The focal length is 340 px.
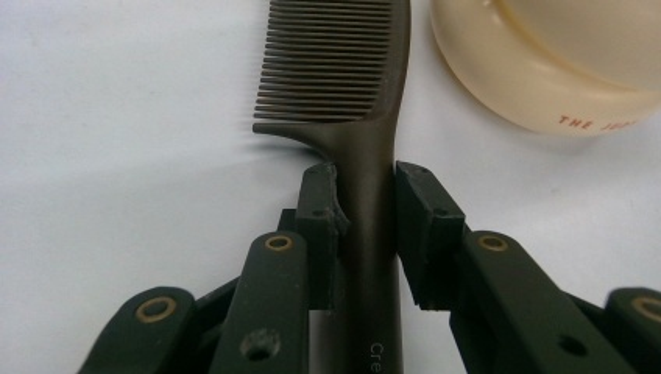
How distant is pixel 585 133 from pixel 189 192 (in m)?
0.139

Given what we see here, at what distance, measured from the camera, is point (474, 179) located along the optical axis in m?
0.126

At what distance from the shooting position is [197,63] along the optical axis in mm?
120

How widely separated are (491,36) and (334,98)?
5.8 cm

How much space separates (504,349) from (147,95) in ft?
0.400

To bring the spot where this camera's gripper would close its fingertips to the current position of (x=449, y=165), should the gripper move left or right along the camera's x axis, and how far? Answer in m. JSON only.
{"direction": "right", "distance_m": 0.034}

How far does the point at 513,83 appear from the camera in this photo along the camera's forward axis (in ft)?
0.369

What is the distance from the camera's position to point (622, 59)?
0.091m

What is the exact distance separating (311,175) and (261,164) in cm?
3.1

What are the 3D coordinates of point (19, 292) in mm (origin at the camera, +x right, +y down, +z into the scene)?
(-86, 29, 93)

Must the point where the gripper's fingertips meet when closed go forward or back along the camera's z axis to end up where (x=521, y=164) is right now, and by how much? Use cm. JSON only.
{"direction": "forward", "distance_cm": 1.9}

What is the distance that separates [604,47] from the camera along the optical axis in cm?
9.0

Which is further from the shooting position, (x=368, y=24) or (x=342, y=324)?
(x=368, y=24)

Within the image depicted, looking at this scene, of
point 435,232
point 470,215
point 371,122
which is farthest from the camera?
point 470,215

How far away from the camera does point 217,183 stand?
110mm

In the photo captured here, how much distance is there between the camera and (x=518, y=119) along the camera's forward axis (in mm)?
123

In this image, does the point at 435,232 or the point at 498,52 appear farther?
the point at 498,52

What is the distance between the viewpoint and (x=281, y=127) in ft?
0.327

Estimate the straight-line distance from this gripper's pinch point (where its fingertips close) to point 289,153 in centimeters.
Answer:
3.0

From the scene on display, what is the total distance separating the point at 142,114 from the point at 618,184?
184 millimetres

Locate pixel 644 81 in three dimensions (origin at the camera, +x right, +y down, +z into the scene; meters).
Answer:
(0.090, -0.030, 0.096)

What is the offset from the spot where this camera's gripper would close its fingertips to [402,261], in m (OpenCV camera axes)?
(0.009, 0.013, -0.024)

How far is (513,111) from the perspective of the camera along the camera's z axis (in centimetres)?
12.0

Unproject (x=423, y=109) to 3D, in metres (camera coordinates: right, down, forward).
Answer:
(0.036, -0.030, 0.130)

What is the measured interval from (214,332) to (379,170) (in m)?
0.056

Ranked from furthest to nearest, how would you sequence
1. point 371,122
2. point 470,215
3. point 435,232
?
point 470,215 > point 371,122 > point 435,232
